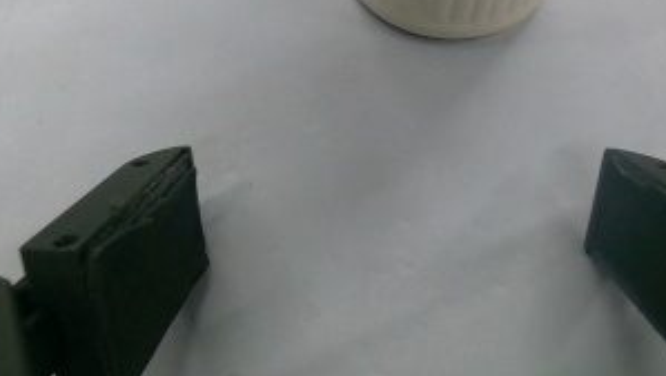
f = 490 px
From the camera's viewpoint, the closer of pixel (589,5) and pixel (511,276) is pixel (511,276).
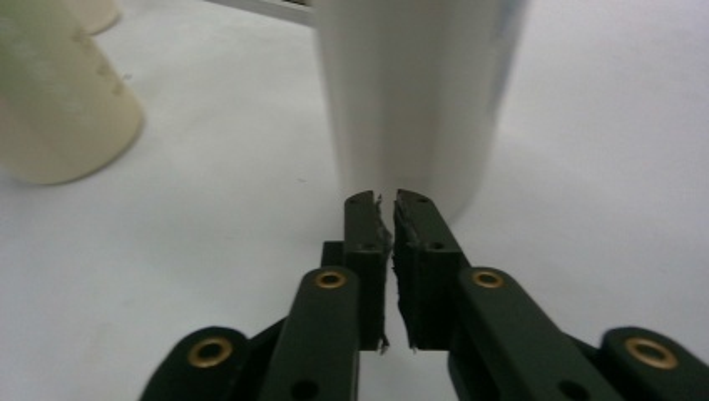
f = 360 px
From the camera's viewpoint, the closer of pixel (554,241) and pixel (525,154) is pixel (554,241).
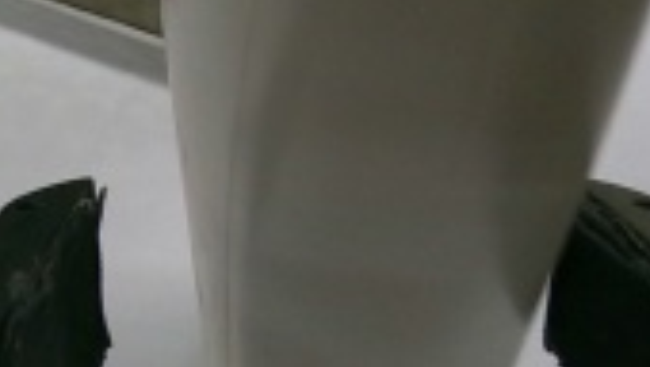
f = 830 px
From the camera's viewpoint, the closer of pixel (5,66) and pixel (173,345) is pixel (173,345).
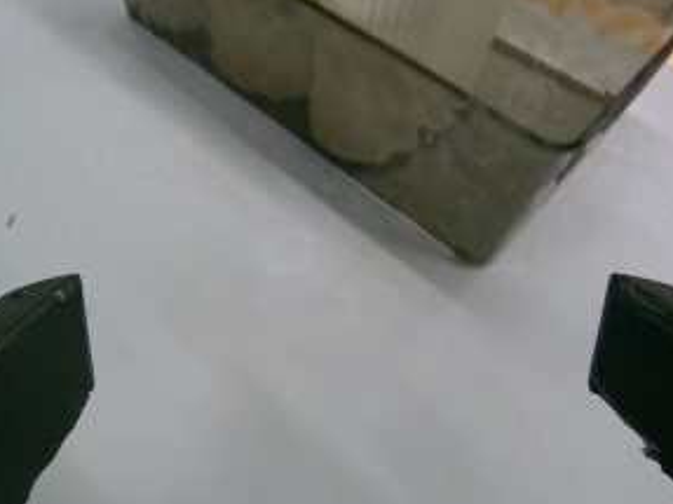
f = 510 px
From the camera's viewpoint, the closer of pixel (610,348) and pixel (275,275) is pixel (610,348).
